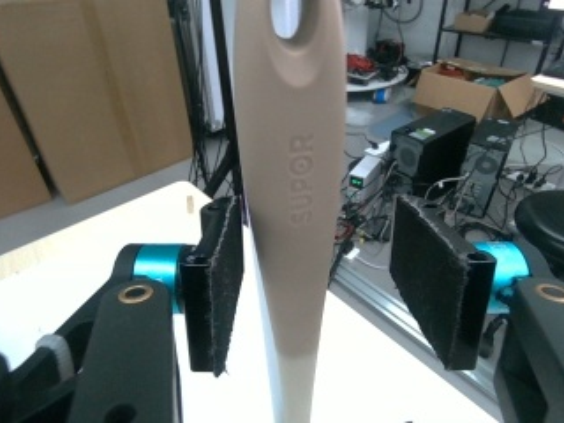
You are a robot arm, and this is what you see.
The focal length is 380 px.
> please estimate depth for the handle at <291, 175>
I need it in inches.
Approximately 4.2 in.
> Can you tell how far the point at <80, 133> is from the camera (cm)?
Approximately 178.2 cm.
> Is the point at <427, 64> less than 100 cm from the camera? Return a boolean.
False
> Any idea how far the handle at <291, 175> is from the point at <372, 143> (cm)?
Approximately 219.2 cm.
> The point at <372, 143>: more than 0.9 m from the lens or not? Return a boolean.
True
